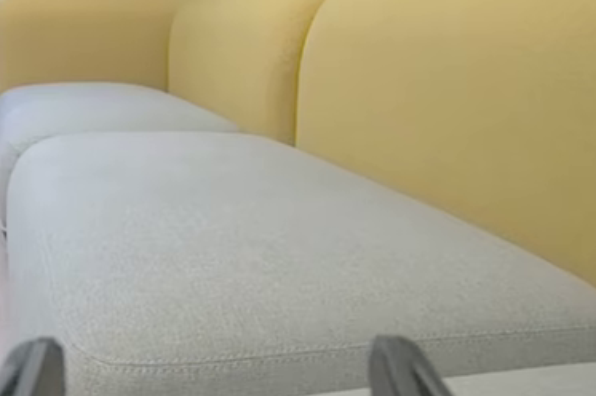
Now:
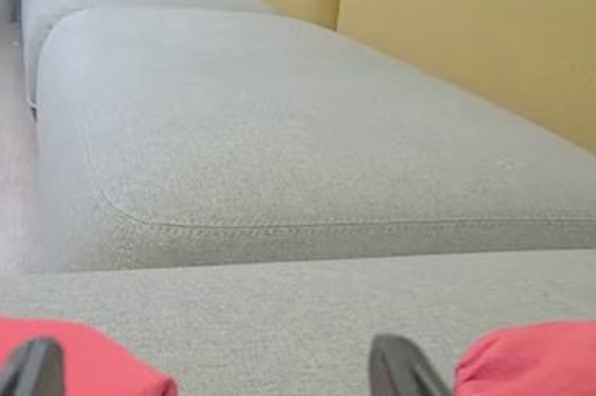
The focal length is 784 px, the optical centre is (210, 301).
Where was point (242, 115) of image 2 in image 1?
[202, 246]
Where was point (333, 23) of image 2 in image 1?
[291, 139]
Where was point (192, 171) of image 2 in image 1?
[154, 308]
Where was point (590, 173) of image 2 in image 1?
[544, 282]
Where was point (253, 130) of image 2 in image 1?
[213, 260]
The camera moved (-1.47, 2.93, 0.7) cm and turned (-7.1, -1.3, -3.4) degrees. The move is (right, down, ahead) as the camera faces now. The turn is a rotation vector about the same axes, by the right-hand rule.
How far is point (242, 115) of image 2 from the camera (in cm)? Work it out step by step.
Match in image 1: (202, 246)
Lens distortion: small
Without the rotation = (202, 246) rotated by (7.1, 1.3, 3.4) degrees = (226, 147)
Disparity in y = 147 − 115 = 32 px
Pixels from centre = 147 − 301 = -154 px
Depth = (focal length × move down − pixels from centre × move ahead) / disparity = (784 × 2.93 − (-154) × 0.7) / 32 = (2297.12 − (-107.8)) / 32 = 2404.92 / 32 = 75.2 cm
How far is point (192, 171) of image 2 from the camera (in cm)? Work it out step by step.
Match in image 1: (154, 308)
Lens distortion: small
Without the rotation = (154, 308) rotated by (7.1, 1.3, 3.4) degrees = (174, 208)
Disparity in y = 208 − 171 = 37 px
Pixels from centre = 208 − 301 = -93 px
Depth = (focal length × move down − pixels from centre × move ahead) / disparity = (784 × 2.93 − (-93) × 0.7) / 37 = (2297.12 − (-65.1)) / 37 = 2362.22 / 37 = 63.8 cm
